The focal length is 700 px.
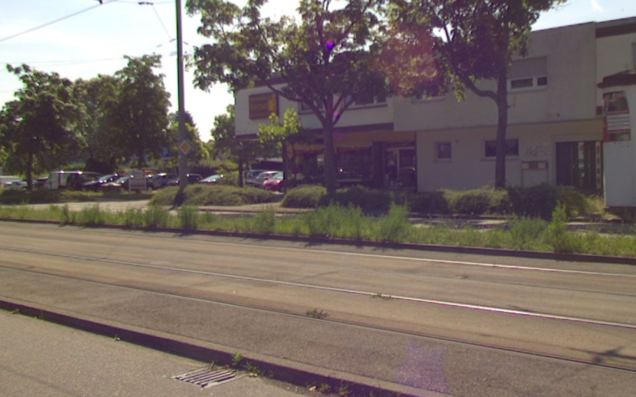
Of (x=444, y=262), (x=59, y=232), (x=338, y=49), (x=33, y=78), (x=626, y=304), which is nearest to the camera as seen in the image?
(x=626, y=304)

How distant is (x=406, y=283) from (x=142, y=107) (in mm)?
41199

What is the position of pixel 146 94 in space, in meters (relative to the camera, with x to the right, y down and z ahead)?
(-12.08, -7.15, 49.29)

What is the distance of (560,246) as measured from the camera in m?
11.0

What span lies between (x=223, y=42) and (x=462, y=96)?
421 inches

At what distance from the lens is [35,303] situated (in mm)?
8634

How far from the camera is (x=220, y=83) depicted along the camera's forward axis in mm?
30146

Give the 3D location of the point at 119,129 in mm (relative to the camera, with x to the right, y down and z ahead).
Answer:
(-13895, -4692, 48975)

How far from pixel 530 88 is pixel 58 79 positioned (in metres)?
33.3

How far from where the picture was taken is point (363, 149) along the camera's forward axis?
38409 millimetres

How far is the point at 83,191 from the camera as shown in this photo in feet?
178

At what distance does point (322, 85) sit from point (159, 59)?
82.6ft

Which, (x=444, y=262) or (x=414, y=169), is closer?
(x=444, y=262)

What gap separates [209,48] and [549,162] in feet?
51.5

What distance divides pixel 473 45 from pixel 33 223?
1536 centimetres

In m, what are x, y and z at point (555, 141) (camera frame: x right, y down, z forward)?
(10.68, -2.47, 31.04)

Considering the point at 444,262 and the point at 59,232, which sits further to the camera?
the point at 59,232

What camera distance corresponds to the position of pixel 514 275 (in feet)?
31.7

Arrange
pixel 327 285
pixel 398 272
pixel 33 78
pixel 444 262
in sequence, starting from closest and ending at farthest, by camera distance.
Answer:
1. pixel 327 285
2. pixel 398 272
3. pixel 444 262
4. pixel 33 78

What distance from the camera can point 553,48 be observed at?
28.6 metres

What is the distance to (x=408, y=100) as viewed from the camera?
3358 centimetres

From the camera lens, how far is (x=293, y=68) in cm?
2687

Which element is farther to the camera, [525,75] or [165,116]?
[165,116]
